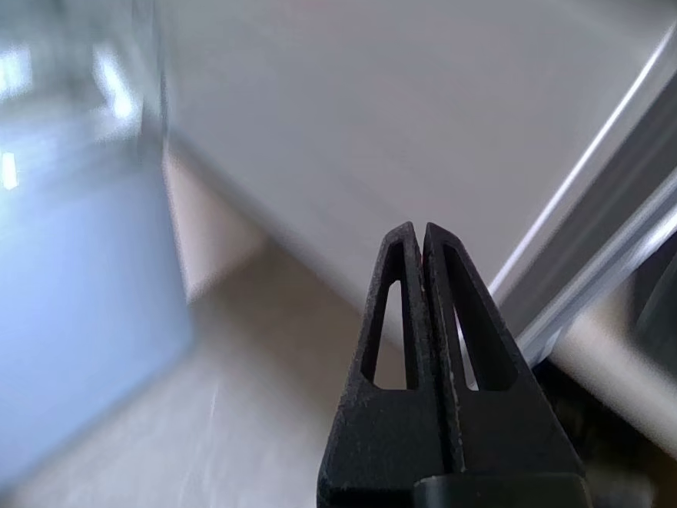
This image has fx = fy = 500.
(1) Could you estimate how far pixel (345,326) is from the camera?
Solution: approx. 129.9 cm
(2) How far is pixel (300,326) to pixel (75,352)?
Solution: approx. 53.2 cm
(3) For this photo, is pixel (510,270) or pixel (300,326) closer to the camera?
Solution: pixel (510,270)
